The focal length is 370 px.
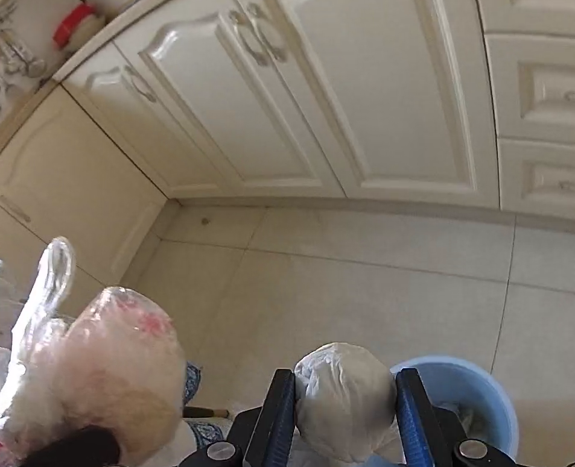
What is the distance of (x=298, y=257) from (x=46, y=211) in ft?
2.813

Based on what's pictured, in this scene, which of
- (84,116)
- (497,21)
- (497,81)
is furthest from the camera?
(84,116)

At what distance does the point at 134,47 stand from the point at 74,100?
45.8 centimetres

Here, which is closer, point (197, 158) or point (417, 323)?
point (417, 323)

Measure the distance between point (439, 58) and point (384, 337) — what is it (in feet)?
1.990

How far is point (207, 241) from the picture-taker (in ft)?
4.296

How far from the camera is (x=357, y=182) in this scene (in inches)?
37.09

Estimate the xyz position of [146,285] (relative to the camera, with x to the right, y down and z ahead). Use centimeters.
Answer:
(-54.3, 18.2, 134.5)

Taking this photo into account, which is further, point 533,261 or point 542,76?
point 533,261

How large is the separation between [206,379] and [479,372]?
76.1 centimetres

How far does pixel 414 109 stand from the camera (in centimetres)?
66.6

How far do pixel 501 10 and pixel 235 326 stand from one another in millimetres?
977

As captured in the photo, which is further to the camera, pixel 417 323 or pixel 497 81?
pixel 417 323

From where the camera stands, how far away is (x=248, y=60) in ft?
2.386

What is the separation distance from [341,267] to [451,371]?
0.514 m

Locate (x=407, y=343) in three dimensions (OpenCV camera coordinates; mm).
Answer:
(267, 245, 778)

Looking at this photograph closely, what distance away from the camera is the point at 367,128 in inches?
30.23

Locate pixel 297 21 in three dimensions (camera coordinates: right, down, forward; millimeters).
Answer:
(4, -387, 602)

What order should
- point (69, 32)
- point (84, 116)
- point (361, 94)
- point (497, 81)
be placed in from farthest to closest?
point (69, 32) > point (84, 116) > point (361, 94) > point (497, 81)

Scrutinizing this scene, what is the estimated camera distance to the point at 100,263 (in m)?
1.240

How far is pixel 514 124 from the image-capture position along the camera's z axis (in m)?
0.572

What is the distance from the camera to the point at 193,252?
4.318 feet

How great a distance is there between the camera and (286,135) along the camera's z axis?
897 mm
